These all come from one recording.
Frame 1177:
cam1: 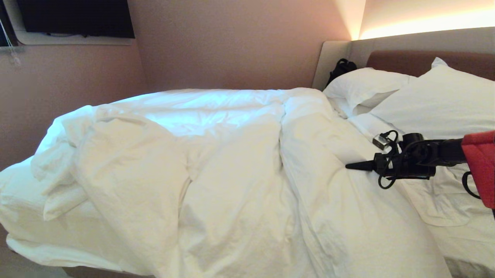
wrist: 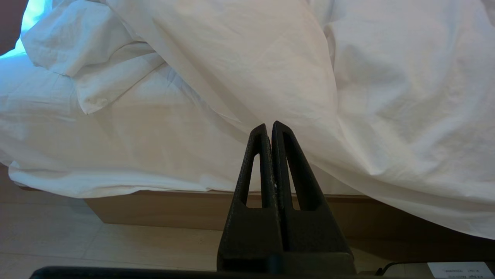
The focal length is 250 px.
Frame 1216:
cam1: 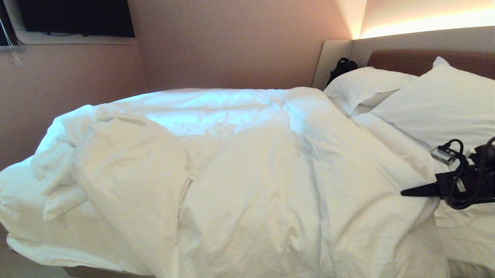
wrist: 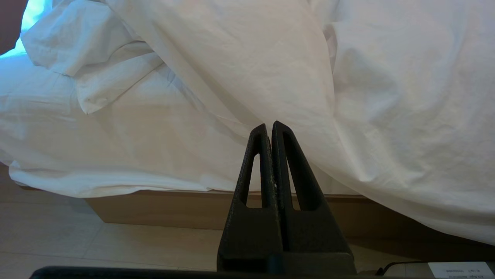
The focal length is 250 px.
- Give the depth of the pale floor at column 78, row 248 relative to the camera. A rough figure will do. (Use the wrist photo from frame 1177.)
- 85 centimetres
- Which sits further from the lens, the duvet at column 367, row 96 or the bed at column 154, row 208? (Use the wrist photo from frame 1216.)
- the bed
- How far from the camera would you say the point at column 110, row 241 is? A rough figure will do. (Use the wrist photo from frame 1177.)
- 85 centimetres
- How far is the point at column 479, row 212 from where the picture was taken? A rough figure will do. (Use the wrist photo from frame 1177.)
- 36 centimetres
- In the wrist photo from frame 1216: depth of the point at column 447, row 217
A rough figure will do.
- 38 centimetres
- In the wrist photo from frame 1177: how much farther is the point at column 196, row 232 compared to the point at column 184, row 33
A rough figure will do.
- 49 centimetres
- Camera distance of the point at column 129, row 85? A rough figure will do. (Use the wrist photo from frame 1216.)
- 47 centimetres
